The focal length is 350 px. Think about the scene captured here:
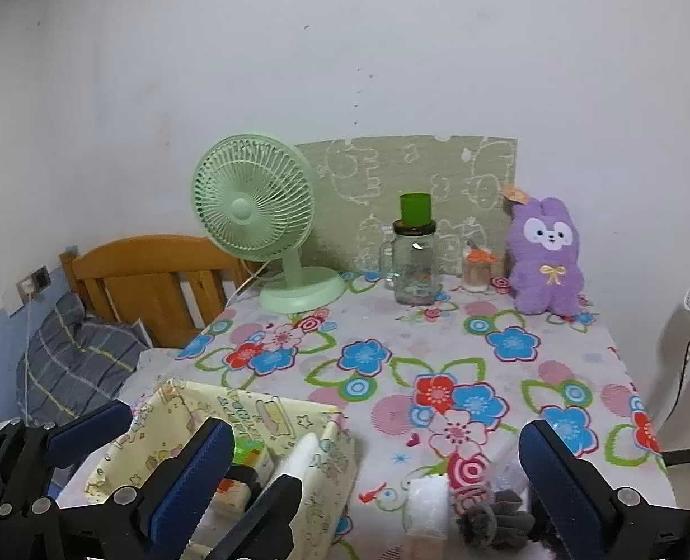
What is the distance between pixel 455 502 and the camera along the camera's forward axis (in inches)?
10.03

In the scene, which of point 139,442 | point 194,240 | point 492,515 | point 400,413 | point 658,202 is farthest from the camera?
point 194,240

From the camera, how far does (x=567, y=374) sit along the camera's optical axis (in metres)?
0.379

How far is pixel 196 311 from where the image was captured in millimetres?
958

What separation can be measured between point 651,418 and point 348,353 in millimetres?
961

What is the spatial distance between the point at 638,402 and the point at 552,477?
1.316 feet

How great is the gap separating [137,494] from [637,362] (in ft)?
3.219

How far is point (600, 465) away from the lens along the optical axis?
24.5 cm

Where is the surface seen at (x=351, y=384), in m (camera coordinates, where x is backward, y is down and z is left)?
(-0.430, 0.134, -0.007)

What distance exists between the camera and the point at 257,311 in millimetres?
650

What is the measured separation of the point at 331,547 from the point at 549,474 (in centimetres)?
24.5

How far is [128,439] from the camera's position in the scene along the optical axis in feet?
0.836

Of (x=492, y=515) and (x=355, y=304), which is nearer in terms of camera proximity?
(x=492, y=515)

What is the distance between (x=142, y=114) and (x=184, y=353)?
0.668 meters

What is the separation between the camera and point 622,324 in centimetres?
60.7

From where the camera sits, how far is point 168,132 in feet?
2.440

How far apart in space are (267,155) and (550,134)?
1.632 ft

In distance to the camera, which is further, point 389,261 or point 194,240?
point 194,240

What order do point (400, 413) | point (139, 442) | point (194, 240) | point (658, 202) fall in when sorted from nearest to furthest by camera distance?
point (139, 442)
point (400, 413)
point (658, 202)
point (194, 240)

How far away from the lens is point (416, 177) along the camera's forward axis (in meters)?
0.643

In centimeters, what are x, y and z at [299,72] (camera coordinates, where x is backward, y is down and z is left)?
(-61.0, -42.6, 10.1)

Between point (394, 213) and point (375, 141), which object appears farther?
point (394, 213)

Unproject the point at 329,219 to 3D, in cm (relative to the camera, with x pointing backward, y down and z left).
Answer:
(-73.4, -13.0, 3.3)
